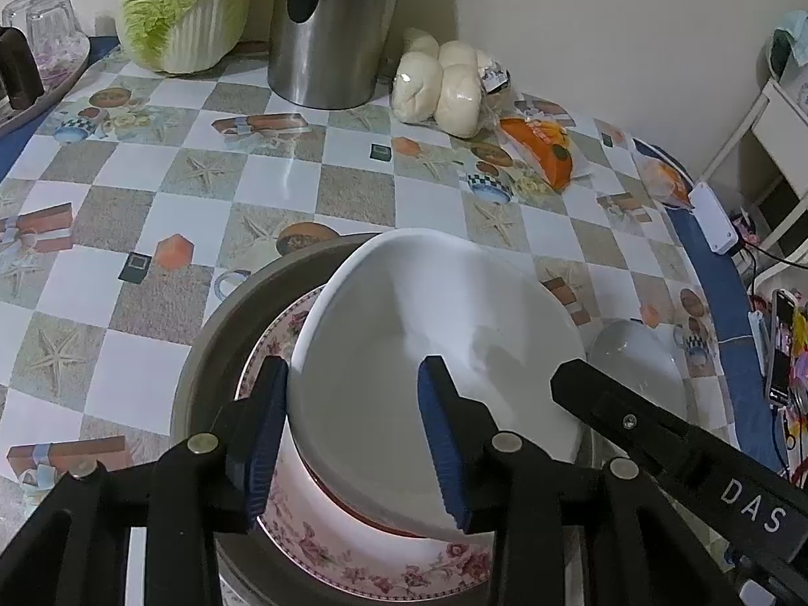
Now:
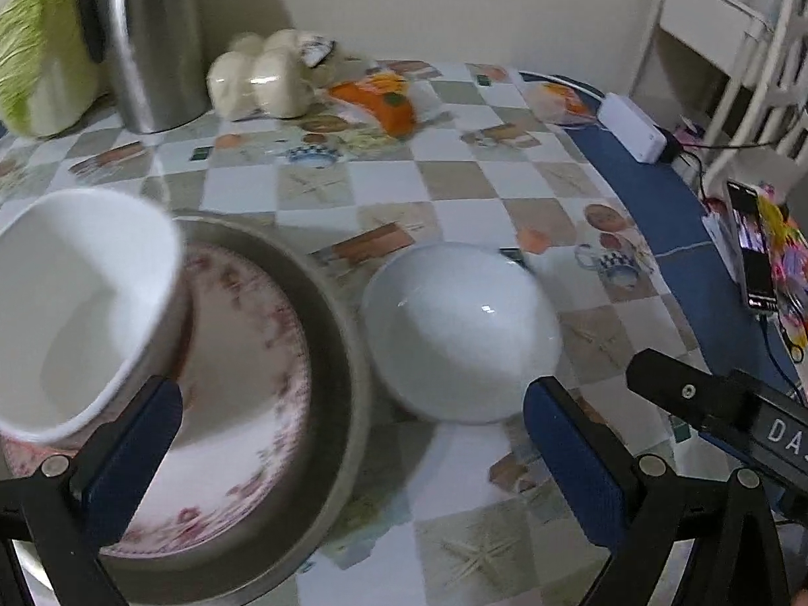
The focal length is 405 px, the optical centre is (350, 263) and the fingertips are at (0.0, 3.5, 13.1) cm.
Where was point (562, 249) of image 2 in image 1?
[666, 326]
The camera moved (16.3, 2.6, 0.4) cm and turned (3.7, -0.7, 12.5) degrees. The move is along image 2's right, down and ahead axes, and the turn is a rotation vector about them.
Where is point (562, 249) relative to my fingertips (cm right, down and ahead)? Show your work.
Match in image 1: (666, 326)
Lens distortion: too large to triangulate
Depth by eye ≈ 31.8 cm
Right of the camera ≈ 18.4 cm
Down from the camera ≈ -1.2 cm
From the fingertips = (right, down, depth) - fingertips = (18.4, -1.2, 31.8) - (0.0, 3.5, 13.1) = (18.4, -4.7, 18.7) cm
If I closed now, would that point be between the fingertips? no
